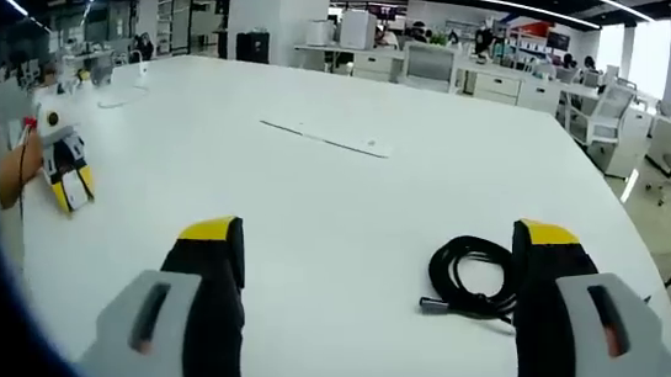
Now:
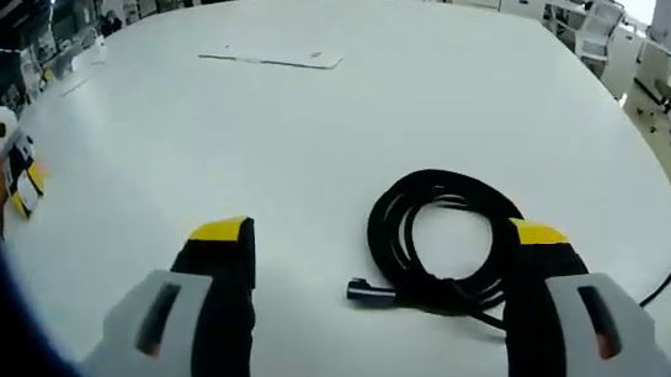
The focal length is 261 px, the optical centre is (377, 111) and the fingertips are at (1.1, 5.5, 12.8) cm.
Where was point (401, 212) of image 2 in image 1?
[450, 259]
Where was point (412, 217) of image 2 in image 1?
[456, 262]
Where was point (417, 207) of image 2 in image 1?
[459, 258]
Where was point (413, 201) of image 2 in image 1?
[455, 254]
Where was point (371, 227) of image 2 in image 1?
[431, 268]
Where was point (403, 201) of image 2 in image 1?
[450, 254]
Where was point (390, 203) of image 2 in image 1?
[444, 255]
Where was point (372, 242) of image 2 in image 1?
[432, 276]
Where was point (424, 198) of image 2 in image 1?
[462, 253]
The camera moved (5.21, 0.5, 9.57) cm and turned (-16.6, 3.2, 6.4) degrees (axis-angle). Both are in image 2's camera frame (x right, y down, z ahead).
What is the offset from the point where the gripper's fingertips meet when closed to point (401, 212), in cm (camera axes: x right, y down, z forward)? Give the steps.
Same point in image 1: (450, 259)
Lens distortion: too large to triangulate
Depth ~ 15.0 cm
Right of the camera ~ 1.5 cm
Down from the camera ~ 6.1 cm
From the fingertips = (right, down, depth) - fingertips = (1.5, 6.1, 15.0) - (1.1, 5.5, 12.8) = (0.4, 0.6, 2.2) cm
Is that point where the fingertips would close? no
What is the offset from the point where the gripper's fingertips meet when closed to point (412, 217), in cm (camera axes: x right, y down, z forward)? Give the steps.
Same point in image 1: (456, 262)
Lens distortion: too large to triangulate
Depth ~ 14.7 cm
Right of the camera ~ 2.1 cm
Down from the camera ~ 6.3 cm
From the fingertips = (right, down, depth) - fingertips = (2.1, 6.3, 14.7) - (1.1, 5.5, 12.8) = (1.0, 0.8, 1.9) cm
Is that point where the fingertips would close? no
